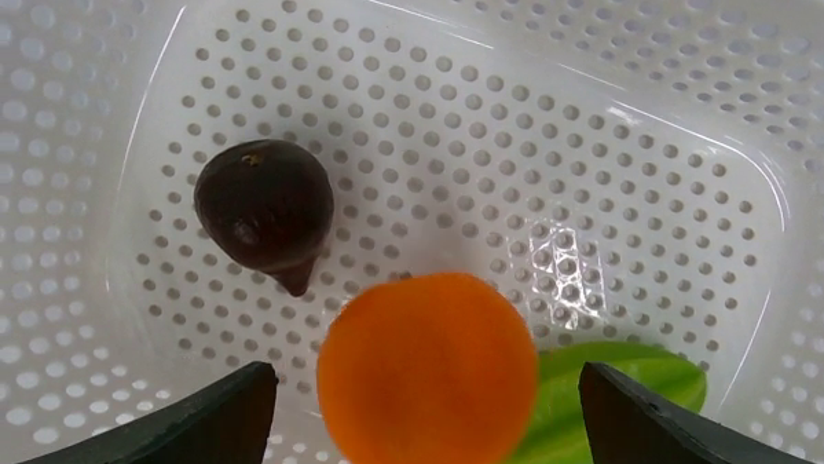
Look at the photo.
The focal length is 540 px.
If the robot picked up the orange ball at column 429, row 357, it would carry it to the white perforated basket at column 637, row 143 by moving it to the right in the frame.
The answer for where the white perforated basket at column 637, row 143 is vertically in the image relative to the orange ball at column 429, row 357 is up.
